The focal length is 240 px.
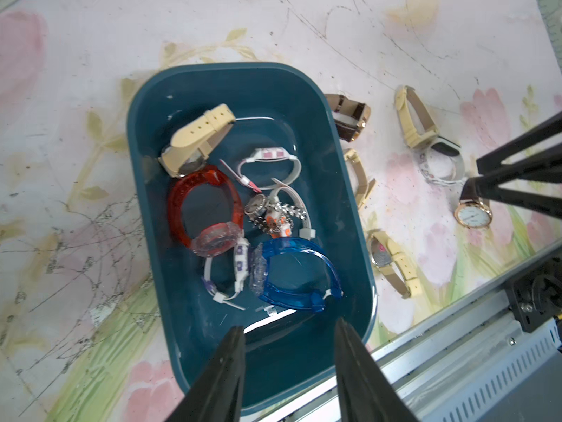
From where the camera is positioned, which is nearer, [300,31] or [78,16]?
[78,16]

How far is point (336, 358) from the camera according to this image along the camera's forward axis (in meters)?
0.096

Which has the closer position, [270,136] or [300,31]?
[270,136]

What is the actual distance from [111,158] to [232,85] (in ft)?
0.415

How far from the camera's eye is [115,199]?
220mm

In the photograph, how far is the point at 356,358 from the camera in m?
0.074

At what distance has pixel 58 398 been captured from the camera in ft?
0.639

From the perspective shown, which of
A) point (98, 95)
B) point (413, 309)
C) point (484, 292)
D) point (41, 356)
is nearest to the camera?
point (41, 356)

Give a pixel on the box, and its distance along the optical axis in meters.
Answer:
(177, 285), 0.195 meters

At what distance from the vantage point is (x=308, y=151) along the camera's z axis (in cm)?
25.3

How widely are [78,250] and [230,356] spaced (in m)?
0.202

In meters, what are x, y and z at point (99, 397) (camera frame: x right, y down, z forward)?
(-0.146, 0.142, 0.201)

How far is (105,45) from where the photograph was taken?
0.758ft

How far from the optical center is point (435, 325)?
293 millimetres

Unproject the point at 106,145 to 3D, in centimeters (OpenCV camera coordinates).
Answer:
(-15.9, -5.6, 22.2)

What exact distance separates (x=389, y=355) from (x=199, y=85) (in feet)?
1.081

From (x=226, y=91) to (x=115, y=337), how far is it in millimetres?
222

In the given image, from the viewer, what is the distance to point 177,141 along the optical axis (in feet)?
0.609
